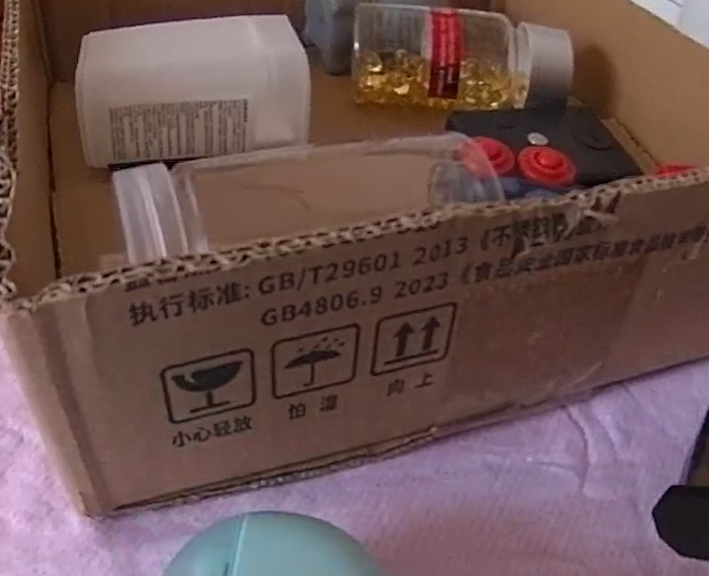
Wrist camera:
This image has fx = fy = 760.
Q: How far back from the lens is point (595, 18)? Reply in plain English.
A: Maybe 32.4 cm.
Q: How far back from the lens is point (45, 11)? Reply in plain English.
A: Maybe 31.4 cm.
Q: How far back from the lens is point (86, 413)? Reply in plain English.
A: Maybe 15.0 cm.
